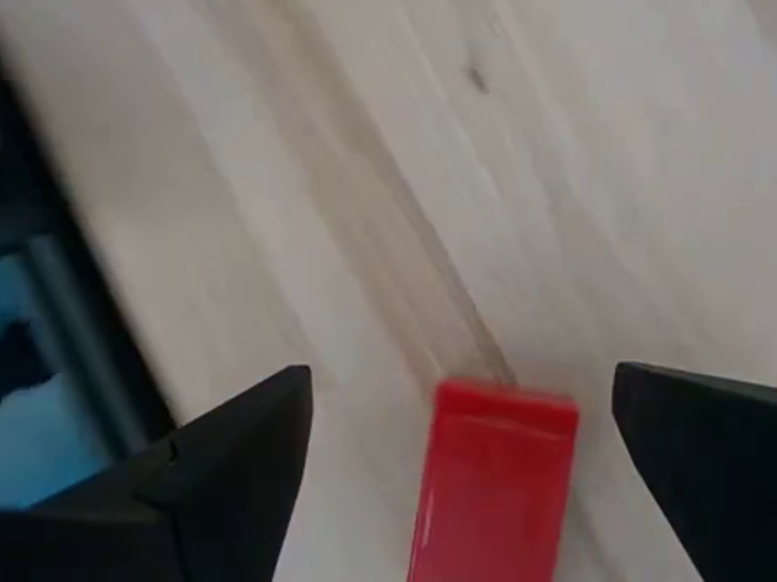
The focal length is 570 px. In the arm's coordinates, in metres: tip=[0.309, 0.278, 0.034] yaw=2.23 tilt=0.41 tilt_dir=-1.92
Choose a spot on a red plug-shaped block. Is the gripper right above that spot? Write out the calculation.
Red plug-shaped block: pixel (502, 427)
Where the gripper would land: (495, 362)
Error right in the image ~ 0.003 m
Error up in the image ~ -0.014 m
Image right, in the arm's axes = (cos(yaw), sin(yaw)) = (cos(2.23), sin(2.23)) = (-0.612, 0.790)
Image up, in the arm's axes = (-sin(yaw), cos(yaw)) = (-0.790, -0.612)
Move = error right * image right + error up * image up = 0.003 * (-0.612, 0.790) + (-0.014) * (-0.790, -0.612) = (0.009, 0.011) m
New position = tip + move = (0.309, 0.278) + (0.009, 0.011) = (0.318, 0.289) m
Length of the move = sqrt(0.009**2 + 0.011**2) = 0.014 m
Lined up (within 0.02 m)? 0.014 < 0.02, so yes
